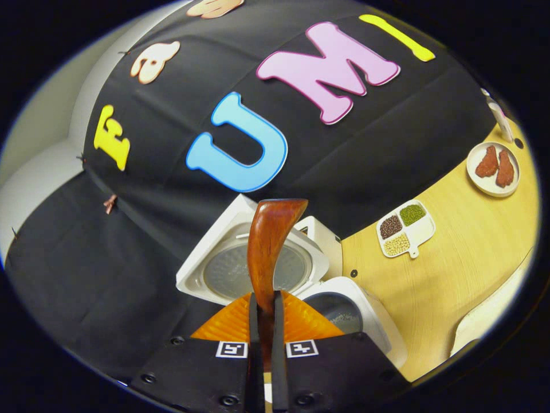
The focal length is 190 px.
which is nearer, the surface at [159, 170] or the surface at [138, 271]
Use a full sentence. Of the surface at [159, 170] and the surface at [138, 271], the shallower in depth is the surface at [159, 170].
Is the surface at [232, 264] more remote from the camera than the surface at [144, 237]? No
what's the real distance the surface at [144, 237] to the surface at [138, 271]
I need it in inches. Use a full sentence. The vector from the surface at [144, 237] to the surface at [138, 271] has a length of 12.2 in.
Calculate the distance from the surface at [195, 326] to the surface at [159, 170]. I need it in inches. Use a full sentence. The distance separating the surface at [195, 326] and the surface at [159, 170] is roughly 36.3 in.
